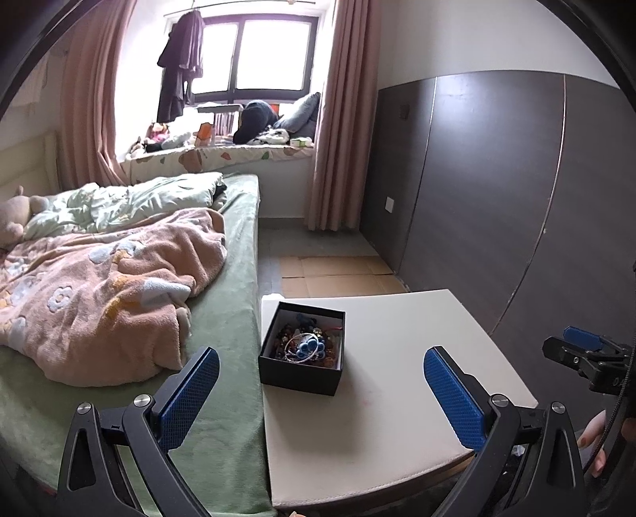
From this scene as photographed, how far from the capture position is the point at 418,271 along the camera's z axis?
4.020 feet

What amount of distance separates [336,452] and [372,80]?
1932 millimetres

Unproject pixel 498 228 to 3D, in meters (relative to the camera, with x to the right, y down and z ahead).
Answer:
(0.645, -0.173, 0.701)

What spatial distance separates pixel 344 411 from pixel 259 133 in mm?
2074

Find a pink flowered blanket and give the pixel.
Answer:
(99, 298)

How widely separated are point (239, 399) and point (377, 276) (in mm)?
1257

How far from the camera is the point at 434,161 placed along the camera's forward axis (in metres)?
1.012

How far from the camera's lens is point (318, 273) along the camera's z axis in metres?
1.420

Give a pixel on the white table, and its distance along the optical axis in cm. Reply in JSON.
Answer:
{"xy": [397, 397], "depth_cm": 30.8}

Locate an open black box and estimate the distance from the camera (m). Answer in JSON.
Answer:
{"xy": [301, 350], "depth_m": 0.316}

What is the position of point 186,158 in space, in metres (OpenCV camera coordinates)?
(-0.971, -0.858, 1.435)

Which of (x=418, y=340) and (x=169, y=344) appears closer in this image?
(x=169, y=344)

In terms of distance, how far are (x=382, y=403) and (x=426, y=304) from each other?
0.902ft

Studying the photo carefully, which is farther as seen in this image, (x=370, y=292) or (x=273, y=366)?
(x=370, y=292)

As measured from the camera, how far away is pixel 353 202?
1785 millimetres

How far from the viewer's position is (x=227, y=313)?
1.383 feet

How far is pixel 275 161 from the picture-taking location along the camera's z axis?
5.286ft

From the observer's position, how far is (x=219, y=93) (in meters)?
1.907

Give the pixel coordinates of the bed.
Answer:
(223,358)

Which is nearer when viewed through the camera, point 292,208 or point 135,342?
point 135,342

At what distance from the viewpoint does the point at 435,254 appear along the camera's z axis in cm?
107.7
